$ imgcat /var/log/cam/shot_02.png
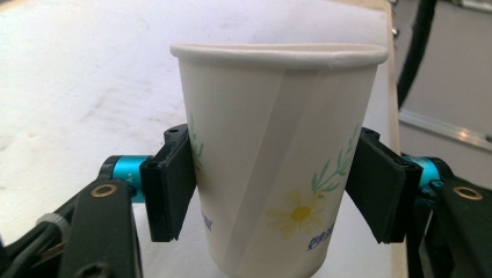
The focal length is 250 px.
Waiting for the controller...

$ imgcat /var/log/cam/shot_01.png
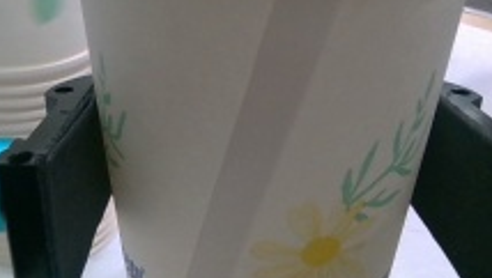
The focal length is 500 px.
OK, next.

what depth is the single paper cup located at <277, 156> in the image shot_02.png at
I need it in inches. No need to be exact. 3 inches
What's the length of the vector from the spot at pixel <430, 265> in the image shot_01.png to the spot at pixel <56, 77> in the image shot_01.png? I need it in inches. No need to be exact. 8 inches
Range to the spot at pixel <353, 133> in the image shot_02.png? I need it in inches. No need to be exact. 3 inches
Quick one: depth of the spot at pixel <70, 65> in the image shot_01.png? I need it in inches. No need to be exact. 7 inches
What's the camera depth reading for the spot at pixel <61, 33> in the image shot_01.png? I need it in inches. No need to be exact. 7 inches
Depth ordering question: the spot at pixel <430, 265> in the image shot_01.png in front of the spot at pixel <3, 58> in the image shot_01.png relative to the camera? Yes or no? no
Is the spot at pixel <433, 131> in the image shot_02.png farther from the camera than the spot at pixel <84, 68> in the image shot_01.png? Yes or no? yes
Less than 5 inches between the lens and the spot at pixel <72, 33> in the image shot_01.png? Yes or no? no
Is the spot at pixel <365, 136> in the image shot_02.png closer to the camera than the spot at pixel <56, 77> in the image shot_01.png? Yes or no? yes
